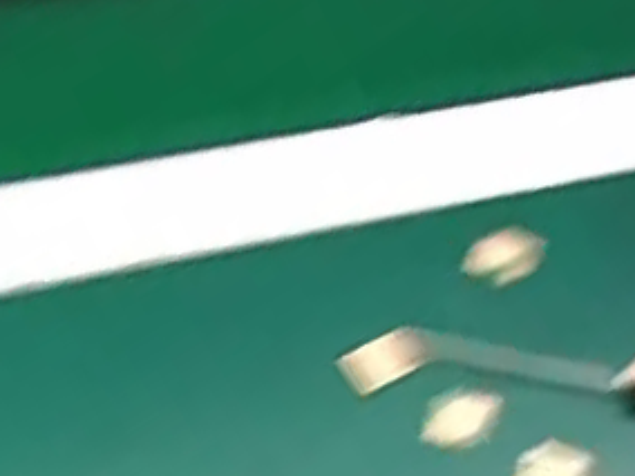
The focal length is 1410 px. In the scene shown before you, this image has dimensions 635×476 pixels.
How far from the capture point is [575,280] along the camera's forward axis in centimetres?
46.2

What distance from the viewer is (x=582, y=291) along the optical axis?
0.462m

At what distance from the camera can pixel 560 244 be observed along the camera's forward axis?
462mm

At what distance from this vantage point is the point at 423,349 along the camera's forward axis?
440mm

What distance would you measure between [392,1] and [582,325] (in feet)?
1.804

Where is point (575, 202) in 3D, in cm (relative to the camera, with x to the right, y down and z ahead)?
(8.3, -1.1, 45.9)

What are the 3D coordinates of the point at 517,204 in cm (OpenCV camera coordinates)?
(6.5, -1.1, 46.2)

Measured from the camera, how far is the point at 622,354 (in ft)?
1.504

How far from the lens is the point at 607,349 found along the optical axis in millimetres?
460

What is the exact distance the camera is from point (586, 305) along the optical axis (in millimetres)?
462

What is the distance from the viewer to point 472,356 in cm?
44.1

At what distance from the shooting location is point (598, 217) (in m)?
0.460

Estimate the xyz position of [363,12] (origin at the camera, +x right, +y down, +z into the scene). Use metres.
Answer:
(0.032, -0.157, 0.993)
